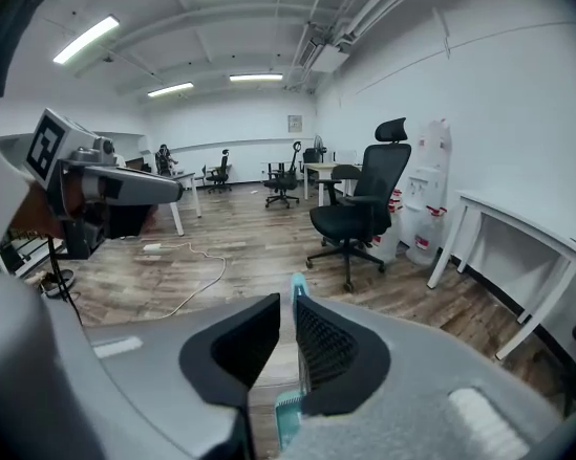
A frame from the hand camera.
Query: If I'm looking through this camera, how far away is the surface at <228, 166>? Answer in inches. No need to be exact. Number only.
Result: 183
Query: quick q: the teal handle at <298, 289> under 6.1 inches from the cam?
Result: Nope.
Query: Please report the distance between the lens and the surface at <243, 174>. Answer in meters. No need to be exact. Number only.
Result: 4.84
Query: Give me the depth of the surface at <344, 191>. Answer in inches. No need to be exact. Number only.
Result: 130
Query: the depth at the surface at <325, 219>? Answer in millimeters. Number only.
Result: 1120
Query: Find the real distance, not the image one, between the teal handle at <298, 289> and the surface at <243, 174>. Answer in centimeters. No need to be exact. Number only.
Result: 516
